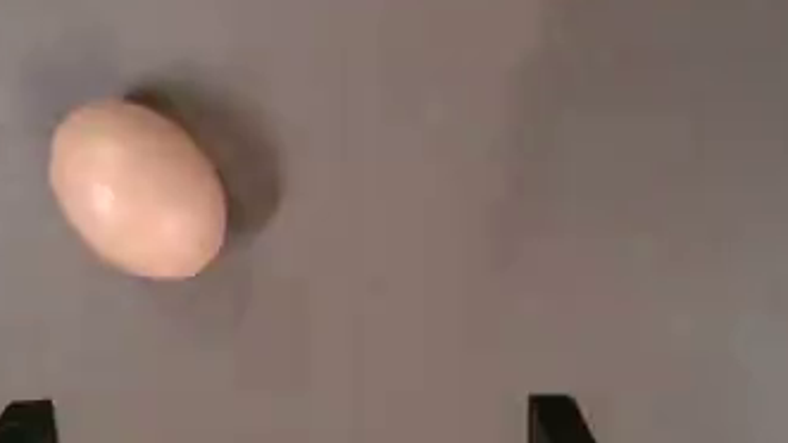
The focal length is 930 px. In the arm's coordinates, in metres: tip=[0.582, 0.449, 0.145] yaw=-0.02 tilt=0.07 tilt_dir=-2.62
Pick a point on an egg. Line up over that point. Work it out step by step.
Egg: pixel (139, 191)
Where the gripper would land: (350, 196)
Offset right in the image ≈ -0.056 m
Offset up in the image ≈ 0.011 m
Image right, in the arm's axes = (cos(yaw), sin(yaw)) = (cos(-0.02), sin(-0.02)) = (1.000, -0.020)
Image up, in the arm's axes = (-sin(yaw), cos(yaw)) = (0.020, 1.000)
Move = offset right × image right + offset up × image up = -0.056 × (1.000, -0.020) + 0.011 × (0.020, 1.000) = (-0.056, 0.012) m
New position = tip + move = (0.582, 0.449) + (-0.056, 0.012) = (0.526, 0.461) m
Length of the move = √((-0.056)² + 0.012²) = 0.057 m
Lined up to begin with (within 0.02 m)? 0.057 ≥ 0.02, so no
